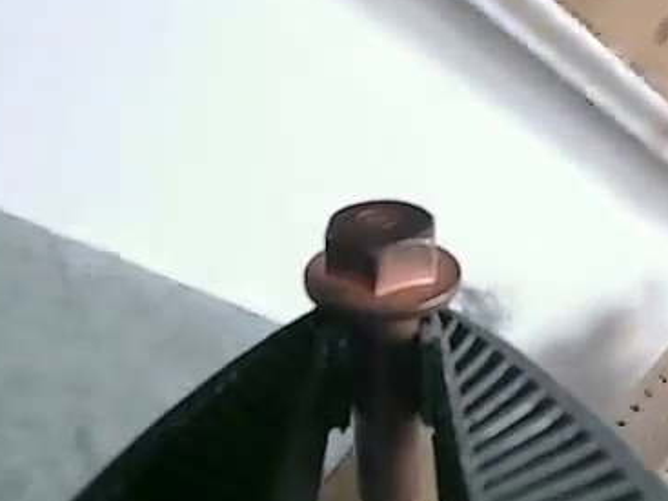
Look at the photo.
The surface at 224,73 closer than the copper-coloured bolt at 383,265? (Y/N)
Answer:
N
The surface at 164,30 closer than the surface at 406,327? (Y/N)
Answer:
N
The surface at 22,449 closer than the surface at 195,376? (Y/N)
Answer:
Y
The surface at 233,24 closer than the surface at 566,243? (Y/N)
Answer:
Y
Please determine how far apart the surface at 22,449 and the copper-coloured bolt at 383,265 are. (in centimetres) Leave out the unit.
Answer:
24.6
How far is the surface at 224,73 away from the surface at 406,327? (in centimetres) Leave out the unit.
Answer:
36.4
